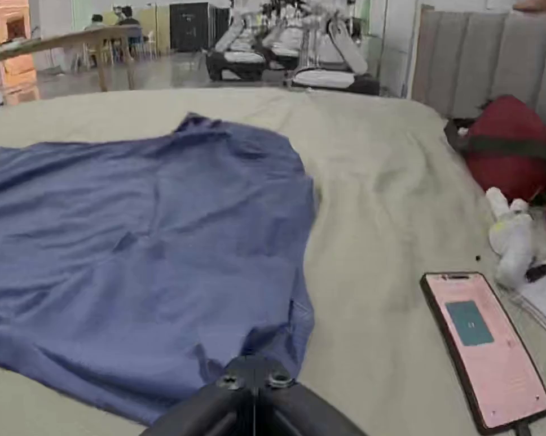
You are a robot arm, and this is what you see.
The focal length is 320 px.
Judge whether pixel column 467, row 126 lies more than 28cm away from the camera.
yes
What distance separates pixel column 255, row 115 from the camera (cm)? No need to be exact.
75cm
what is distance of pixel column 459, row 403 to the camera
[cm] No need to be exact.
18cm
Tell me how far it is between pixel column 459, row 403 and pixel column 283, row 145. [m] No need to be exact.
0.42m
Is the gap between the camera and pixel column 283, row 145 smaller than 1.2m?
yes
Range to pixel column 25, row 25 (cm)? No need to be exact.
480cm
